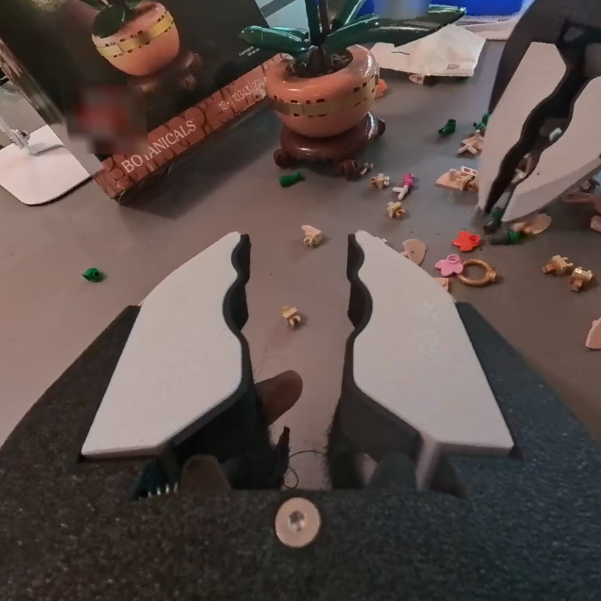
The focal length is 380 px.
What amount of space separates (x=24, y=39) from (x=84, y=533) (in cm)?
29.5

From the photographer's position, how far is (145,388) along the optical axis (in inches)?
2.94

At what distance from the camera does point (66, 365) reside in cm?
22.8

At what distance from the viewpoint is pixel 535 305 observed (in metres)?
0.196

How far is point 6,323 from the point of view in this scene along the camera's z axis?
256 millimetres

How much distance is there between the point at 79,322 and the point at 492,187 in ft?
0.885

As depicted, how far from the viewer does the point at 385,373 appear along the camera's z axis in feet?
0.252

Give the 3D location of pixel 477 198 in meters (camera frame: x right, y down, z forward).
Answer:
(0.118, -0.070, 0.246)

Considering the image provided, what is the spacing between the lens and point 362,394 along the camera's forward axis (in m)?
0.073

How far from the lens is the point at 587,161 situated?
0.180 m

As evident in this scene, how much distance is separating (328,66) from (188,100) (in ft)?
0.373

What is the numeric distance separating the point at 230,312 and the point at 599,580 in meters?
0.077

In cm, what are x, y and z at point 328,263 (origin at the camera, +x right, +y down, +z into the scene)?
(1.8, -2.5, 23.6)

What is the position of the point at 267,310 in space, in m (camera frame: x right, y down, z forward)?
(-0.020, 0.004, 0.224)

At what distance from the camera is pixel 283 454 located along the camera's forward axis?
0.177 meters

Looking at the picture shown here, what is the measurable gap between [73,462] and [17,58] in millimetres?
277

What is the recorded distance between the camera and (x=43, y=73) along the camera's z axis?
0.228 metres
